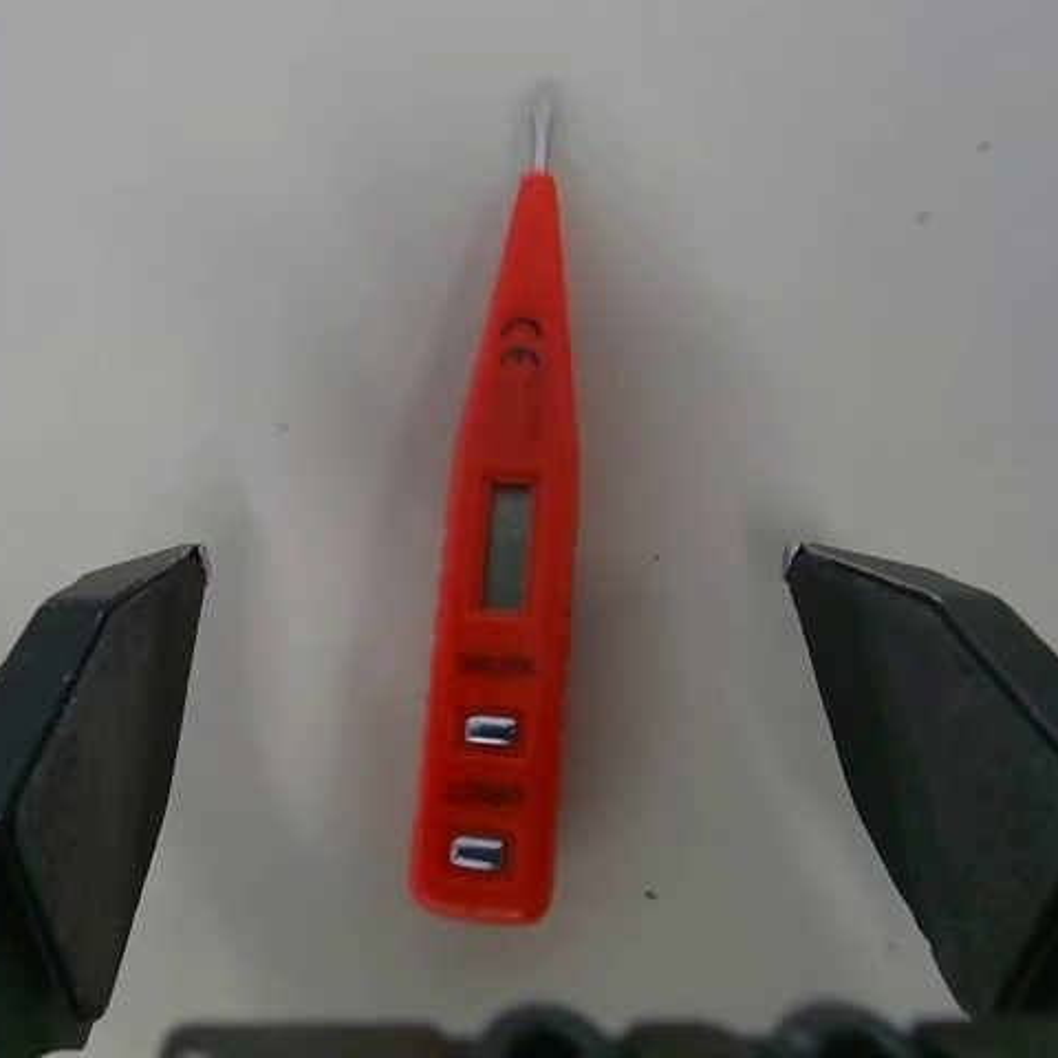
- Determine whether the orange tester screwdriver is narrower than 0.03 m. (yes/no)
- Yes.
